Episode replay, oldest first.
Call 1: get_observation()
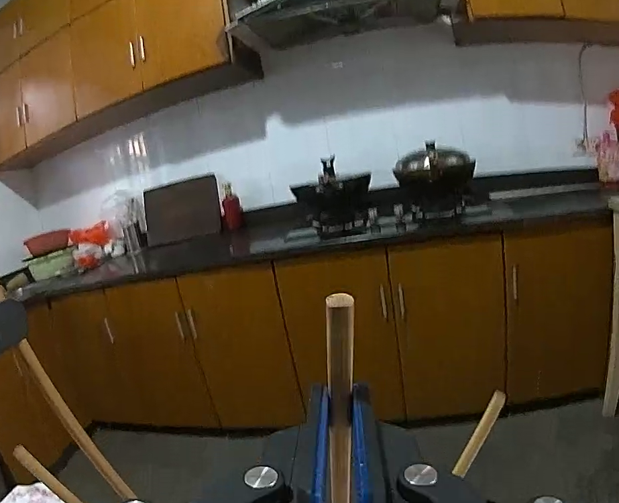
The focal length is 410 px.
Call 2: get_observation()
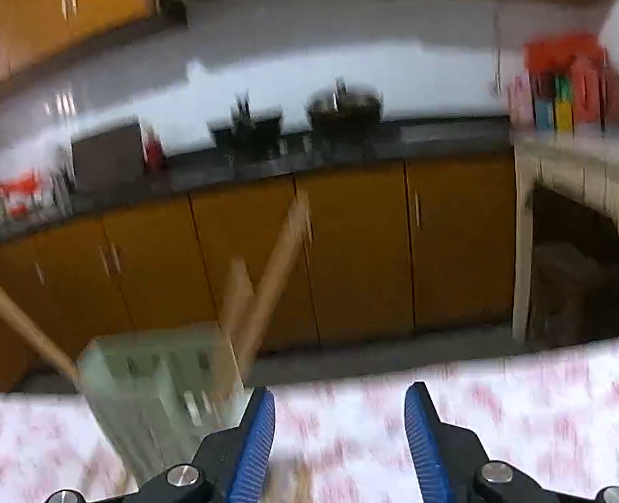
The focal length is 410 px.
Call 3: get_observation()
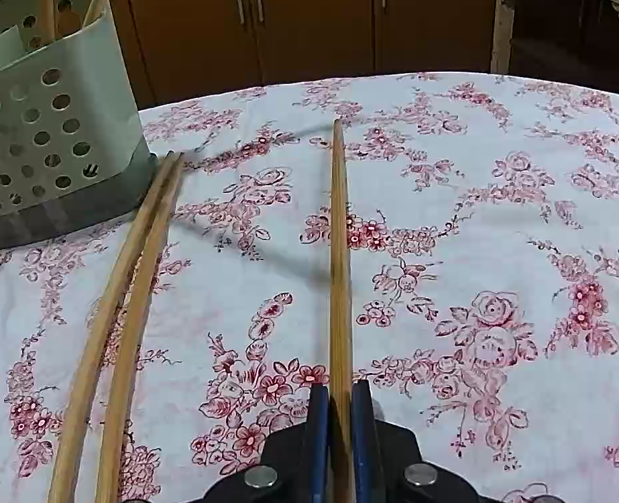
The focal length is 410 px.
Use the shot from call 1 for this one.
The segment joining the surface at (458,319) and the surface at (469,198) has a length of 60 cm.
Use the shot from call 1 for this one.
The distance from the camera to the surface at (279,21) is 142 cm.
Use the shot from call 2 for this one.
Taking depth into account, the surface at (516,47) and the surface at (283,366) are 187 cm apart.
